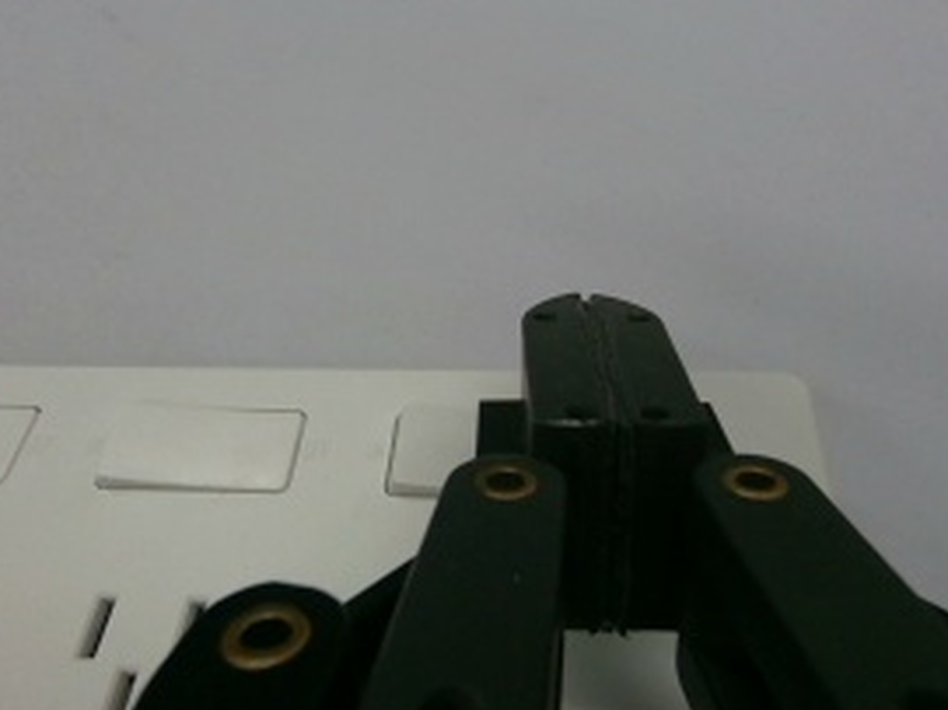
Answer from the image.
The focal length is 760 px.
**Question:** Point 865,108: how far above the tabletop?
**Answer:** approximately 0.0 cm

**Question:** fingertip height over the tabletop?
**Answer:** approximately 3.2 cm

